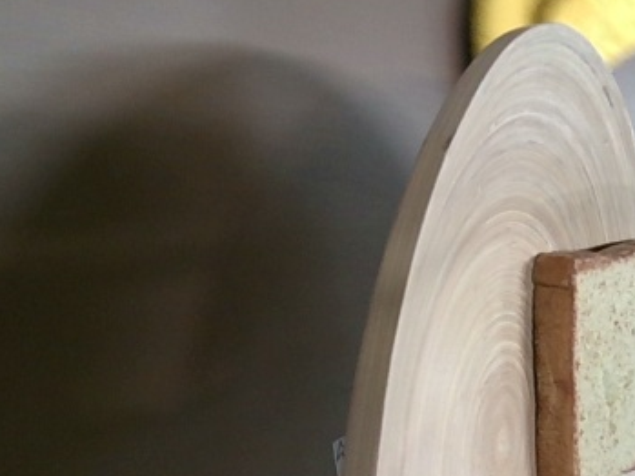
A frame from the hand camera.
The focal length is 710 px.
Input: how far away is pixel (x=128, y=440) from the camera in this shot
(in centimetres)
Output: Around 22.4 centimetres.
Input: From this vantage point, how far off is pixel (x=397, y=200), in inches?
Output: Its depth is about 13.2 inches.
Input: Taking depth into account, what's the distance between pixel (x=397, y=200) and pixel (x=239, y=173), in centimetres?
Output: Roughly 10.4 centimetres in a straight line.
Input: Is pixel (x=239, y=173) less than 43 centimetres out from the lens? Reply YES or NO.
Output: YES
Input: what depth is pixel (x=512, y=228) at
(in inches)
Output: 9.1 inches or so.
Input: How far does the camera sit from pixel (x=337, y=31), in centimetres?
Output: Pixel (x=337, y=31) sits about 29.3 centimetres away.
